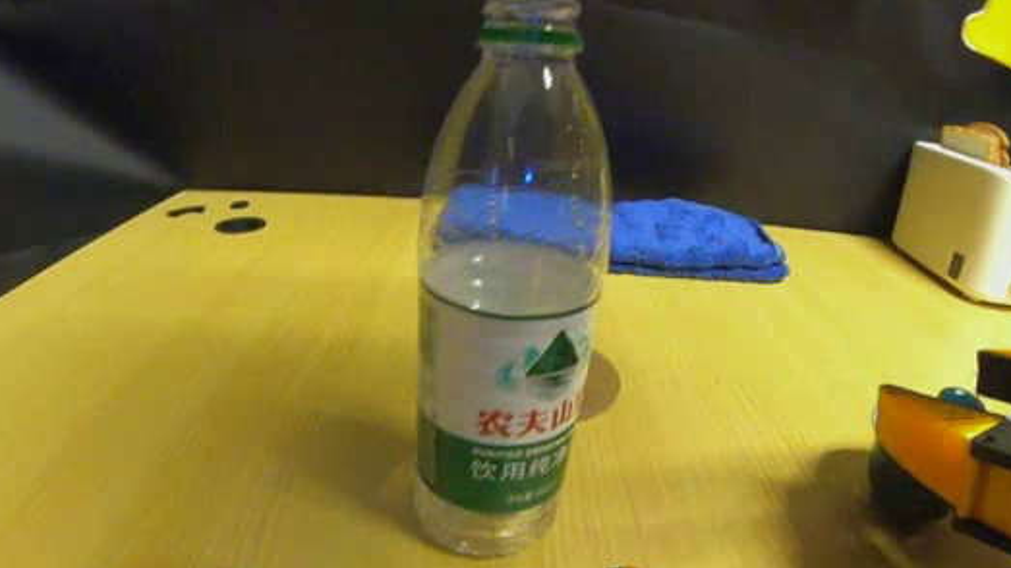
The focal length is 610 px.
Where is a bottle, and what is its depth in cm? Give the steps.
Location: (513, 246)
Endpoints: (418, 273), (603, 275)
Size in the image = √((603 - 418)² + (275 - 273)²) = 185 px
True size ≈ 5.7 cm
Depth = focal length · true size / size in the image = 610 · 5.7 / 185 = 18.8 cm
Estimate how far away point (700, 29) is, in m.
0.51
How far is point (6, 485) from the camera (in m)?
0.23
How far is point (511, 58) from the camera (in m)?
0.16
